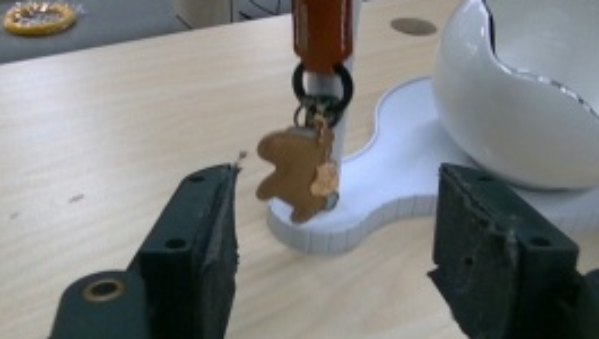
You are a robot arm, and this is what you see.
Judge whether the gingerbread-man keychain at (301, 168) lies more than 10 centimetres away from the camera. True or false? true
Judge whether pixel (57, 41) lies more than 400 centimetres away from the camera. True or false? false
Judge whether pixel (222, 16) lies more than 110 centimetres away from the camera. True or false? true
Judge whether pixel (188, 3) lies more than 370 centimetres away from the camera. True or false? false
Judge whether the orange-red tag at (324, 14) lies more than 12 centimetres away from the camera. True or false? true
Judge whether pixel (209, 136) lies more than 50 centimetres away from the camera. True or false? false
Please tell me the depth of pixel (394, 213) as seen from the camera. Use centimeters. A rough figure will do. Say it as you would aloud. twenty-eight centimetres
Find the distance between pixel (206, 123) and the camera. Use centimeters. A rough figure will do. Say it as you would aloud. thirty-five centimetres
